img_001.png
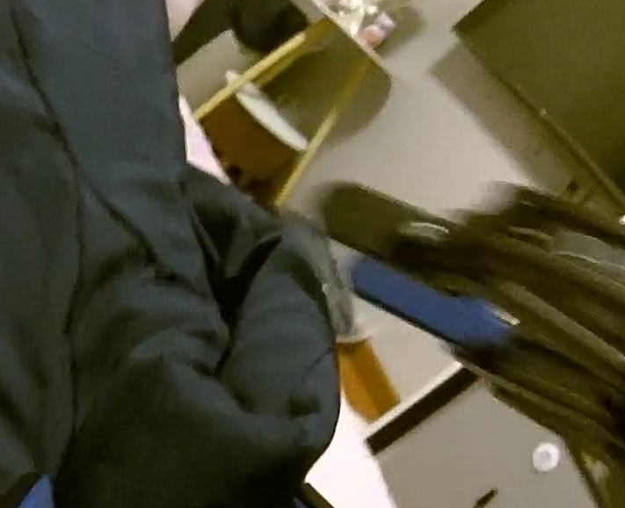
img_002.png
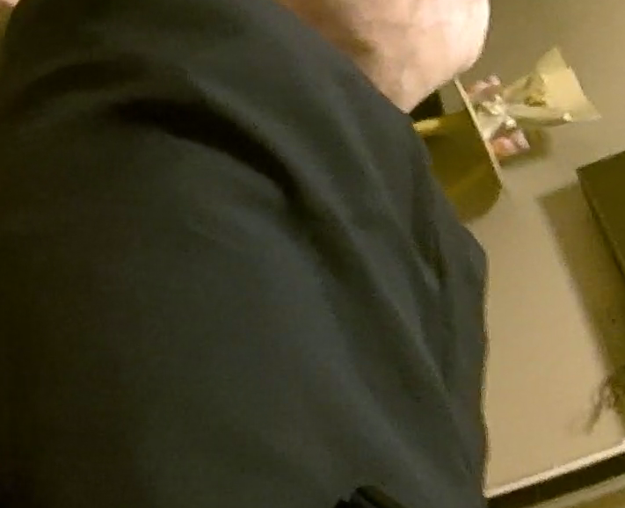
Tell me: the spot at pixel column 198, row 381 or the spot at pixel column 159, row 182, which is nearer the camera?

The spot at pixel column 198, row 381

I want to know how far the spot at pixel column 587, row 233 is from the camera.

2.04 meters

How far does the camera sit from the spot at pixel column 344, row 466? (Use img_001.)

0.44 meters

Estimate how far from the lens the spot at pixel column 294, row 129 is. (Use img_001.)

2.28 meters

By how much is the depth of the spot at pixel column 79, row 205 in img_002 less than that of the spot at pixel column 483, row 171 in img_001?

1.83 meters

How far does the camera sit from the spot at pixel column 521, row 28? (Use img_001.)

1.92 meters

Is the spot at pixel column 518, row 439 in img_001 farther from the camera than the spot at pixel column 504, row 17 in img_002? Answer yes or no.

No

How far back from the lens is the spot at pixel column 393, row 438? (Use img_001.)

1.63 meters

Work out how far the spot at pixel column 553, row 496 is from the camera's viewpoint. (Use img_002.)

1.44 meters

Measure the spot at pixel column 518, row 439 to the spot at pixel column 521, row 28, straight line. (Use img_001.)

1.25 meters

